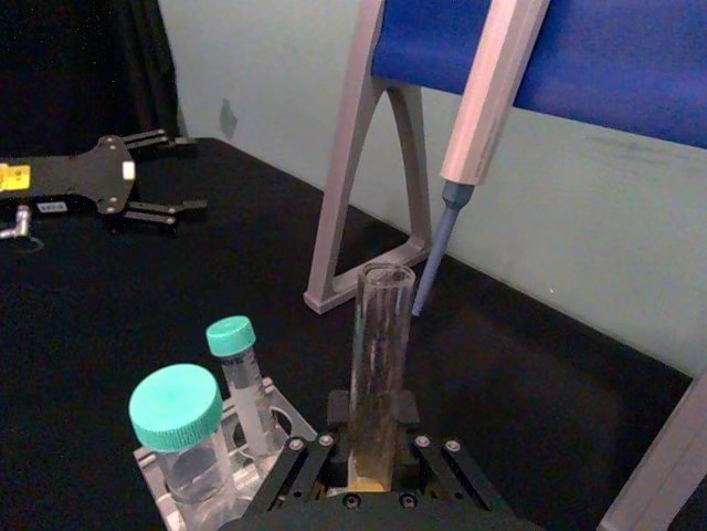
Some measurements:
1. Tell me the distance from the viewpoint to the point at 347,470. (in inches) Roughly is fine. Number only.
5
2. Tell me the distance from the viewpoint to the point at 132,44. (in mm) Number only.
821
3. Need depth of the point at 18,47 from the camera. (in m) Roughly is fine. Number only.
0.76
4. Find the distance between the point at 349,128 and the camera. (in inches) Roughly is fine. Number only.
13
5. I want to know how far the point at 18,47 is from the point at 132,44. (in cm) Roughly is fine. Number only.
18
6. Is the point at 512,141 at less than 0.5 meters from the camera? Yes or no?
yes
